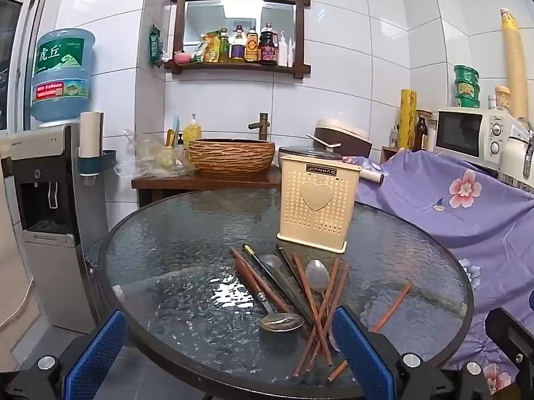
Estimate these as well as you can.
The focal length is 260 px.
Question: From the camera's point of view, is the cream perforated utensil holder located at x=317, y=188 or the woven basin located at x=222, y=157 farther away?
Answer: The woven basin is further away.

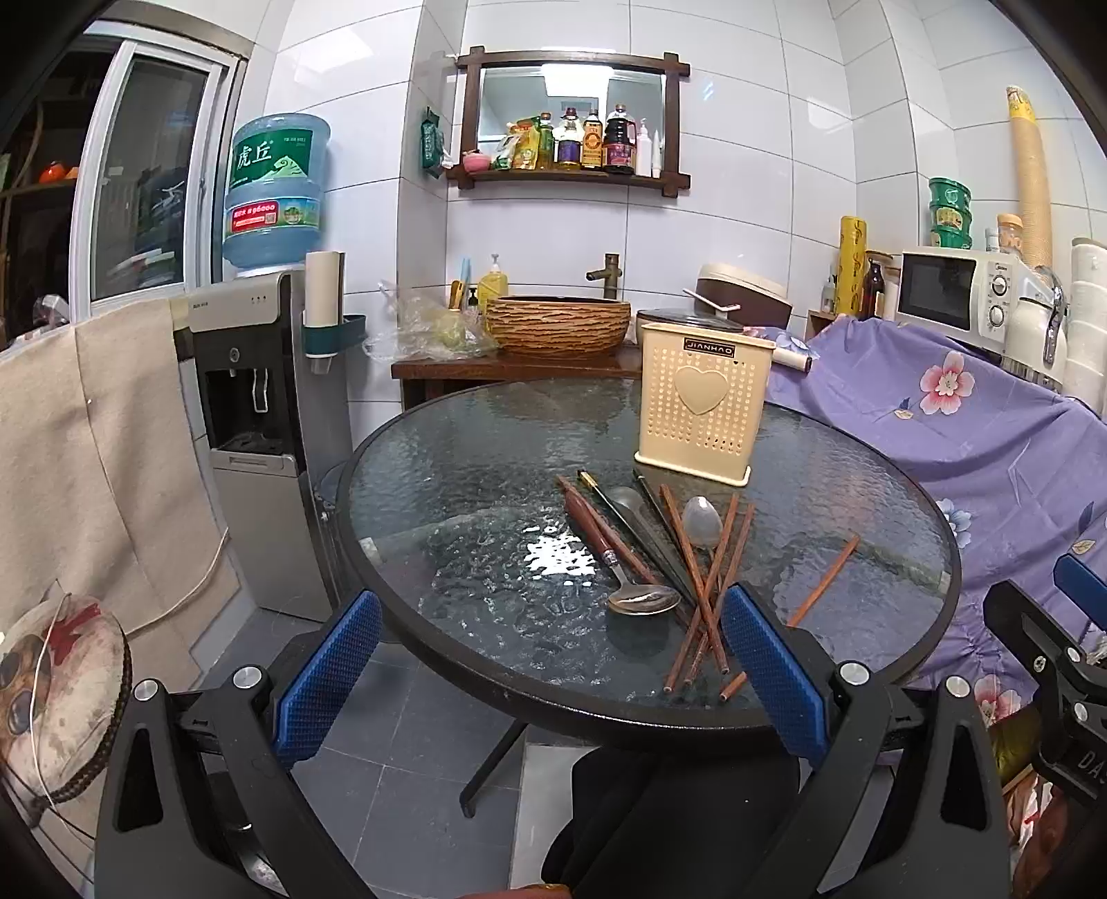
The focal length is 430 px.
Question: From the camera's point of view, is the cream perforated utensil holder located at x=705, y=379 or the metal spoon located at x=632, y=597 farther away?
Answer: The cream perforated utensil holder is further away.

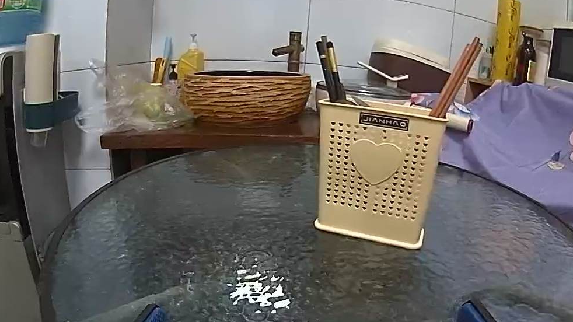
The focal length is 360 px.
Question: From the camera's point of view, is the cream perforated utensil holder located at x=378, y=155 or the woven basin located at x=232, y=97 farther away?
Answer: The woven basin is further away.

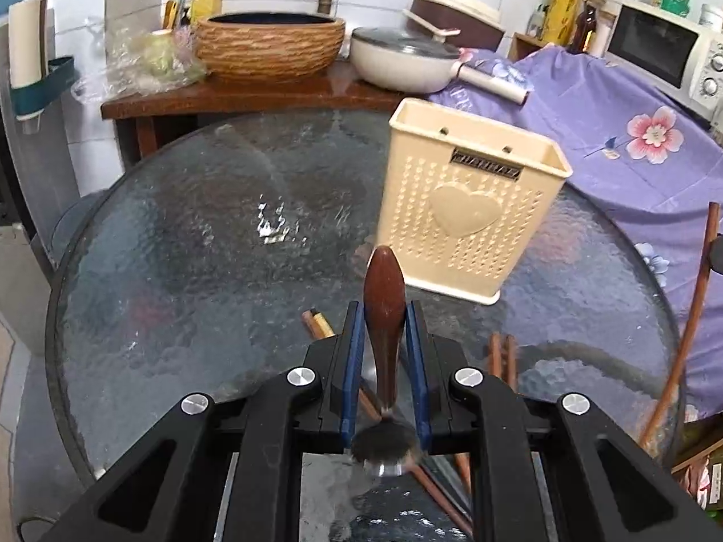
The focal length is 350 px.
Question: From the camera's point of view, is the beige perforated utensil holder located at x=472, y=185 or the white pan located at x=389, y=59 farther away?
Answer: The white pan is further away.

